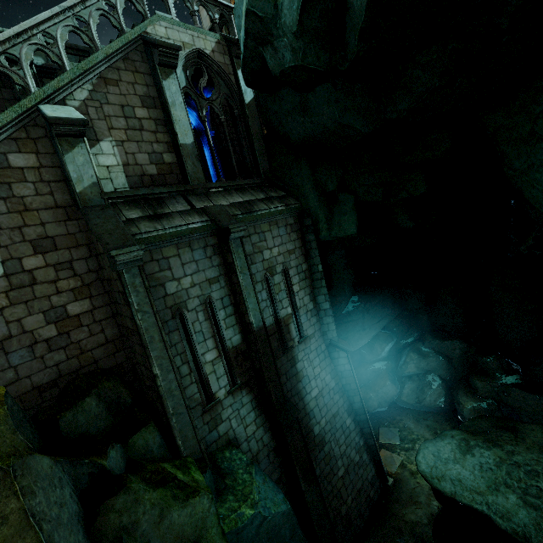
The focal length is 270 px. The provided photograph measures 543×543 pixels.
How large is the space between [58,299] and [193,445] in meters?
5.02

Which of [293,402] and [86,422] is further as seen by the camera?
[293,402]

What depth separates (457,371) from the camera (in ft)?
54.5

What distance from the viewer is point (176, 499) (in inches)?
191

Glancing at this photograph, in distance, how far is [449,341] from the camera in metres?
16.5

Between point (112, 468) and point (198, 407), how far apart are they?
3.22 meters

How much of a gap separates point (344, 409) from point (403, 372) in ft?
23.8

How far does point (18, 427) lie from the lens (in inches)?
177

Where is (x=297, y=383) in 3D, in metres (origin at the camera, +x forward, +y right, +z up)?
(10.57, 1.01, -4.38)

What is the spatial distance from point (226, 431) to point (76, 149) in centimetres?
883

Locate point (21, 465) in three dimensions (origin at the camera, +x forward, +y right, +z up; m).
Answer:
(3.28, -3.02, -2.34)

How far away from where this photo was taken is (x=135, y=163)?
7.96 metres

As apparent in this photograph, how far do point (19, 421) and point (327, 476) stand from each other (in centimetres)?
1063

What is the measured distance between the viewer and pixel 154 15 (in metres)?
8.34

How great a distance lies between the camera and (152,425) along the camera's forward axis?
21.5ft

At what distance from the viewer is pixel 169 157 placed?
340 inches

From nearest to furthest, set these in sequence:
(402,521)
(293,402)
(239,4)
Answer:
(239,4) < (293,402) < (402,521)

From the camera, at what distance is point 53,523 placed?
3289 millimetres

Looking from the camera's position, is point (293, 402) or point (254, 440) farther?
point (293, 402)

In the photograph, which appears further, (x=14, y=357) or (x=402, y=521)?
(x=402, y=521)

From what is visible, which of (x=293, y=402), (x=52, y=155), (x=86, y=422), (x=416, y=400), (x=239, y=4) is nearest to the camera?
(x=86, y=422)

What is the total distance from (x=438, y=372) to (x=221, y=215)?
16612 mm

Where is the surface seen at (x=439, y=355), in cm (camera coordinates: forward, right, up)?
(1675, 1039, -521)
